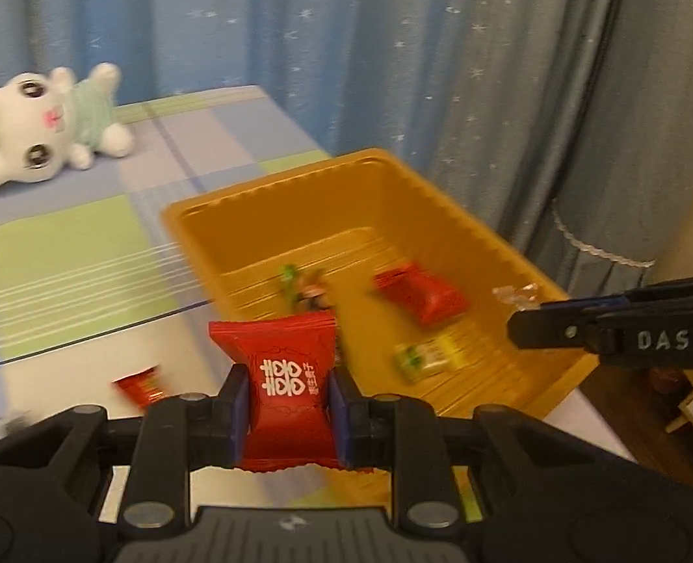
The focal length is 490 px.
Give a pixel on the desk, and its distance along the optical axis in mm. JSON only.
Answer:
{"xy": [57, 366], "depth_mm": 304}

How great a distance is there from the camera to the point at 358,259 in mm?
428

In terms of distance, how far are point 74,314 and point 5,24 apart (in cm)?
45.0

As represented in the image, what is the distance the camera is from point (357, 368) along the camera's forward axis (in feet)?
1.131

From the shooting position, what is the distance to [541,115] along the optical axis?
1.169 m

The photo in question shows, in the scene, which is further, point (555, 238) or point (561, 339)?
point (555, 238)

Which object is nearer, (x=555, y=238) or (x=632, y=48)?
(x=632, y=48)

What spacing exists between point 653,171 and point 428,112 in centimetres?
58.5

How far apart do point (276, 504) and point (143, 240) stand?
0.266 meters

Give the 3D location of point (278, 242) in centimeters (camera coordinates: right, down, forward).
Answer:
(-5.8, -3.3, 41.0)

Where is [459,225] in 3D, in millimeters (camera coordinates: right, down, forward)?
(92, -44, 383)

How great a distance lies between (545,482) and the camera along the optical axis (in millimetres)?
68

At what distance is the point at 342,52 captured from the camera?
34.13 inches

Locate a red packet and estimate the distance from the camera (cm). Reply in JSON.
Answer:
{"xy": [288, 392], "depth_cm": 14.2}

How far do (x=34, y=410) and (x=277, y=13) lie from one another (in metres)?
0.746

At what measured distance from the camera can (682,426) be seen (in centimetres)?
122.9

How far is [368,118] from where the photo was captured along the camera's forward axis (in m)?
0.941

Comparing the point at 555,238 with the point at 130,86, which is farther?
the point at 555,238

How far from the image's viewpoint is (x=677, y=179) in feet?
3.261
